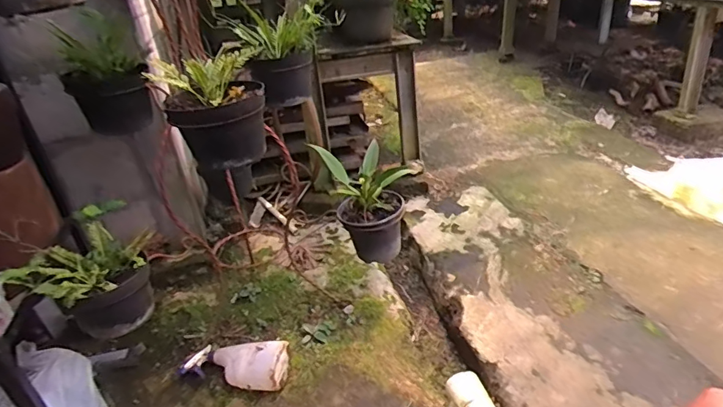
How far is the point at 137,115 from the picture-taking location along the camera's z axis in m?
1.164

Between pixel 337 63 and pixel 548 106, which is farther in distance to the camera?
pixel 548 106

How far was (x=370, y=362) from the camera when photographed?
1156mm

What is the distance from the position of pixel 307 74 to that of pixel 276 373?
2.505 feet

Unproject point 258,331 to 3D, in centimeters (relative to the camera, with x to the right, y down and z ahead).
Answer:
(-27.5, 34.8, 128.9)

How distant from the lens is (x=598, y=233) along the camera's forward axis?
4.725ft

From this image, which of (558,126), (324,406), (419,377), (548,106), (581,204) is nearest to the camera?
(324,406)

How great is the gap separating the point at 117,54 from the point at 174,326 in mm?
734

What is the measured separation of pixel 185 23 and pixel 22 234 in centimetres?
65.5

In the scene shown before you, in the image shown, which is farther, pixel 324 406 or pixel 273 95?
pixel 273 95

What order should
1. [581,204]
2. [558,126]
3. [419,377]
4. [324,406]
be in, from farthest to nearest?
[558,126]
[581,204]
[419,377]
[324,406]

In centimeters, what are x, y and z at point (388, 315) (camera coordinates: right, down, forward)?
(7.6, 30.9, 128.4)

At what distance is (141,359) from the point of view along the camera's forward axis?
48.85 inches

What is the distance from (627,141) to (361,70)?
128.5cm

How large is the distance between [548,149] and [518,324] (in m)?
1.183

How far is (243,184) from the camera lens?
1.454 m

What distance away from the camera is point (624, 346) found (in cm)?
106.1

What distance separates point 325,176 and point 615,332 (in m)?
1.089

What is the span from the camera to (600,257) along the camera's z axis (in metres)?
1.347

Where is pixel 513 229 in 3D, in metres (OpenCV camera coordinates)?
(0.519, 0.089, 1.544)

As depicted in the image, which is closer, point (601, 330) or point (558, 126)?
point (601, 330)

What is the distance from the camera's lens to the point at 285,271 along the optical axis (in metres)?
1.501

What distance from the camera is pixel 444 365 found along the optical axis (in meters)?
1.218
